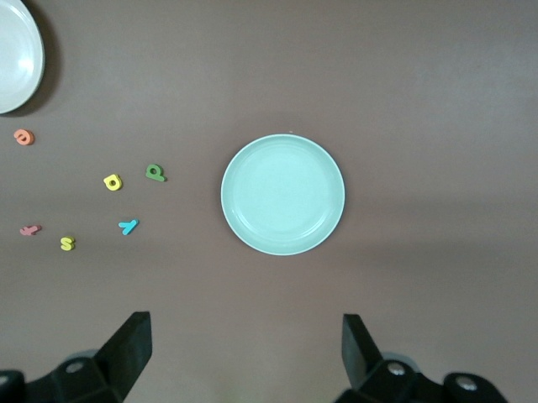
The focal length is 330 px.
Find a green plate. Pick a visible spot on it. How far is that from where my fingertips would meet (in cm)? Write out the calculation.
Where the fingertips would meet: at (249, 321), depth ≈ 16.4 cm
Green plate: at (282, 193), depth ≈ 54.0 cm
Forward = object depth - fingertip depth = 54.0 - 16.4 = 37.6 cm
Right of the fingertips ≈ 3.0 cm
Down from the fingertips ≈ -7.5 cm
Straight-line distance = √(forward² + right² + down²) = √(37.6² + 3.0² + (-7.5)²) = 38.5 cm
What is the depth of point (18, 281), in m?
0.611
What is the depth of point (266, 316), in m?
0.598
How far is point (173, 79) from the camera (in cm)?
51.4
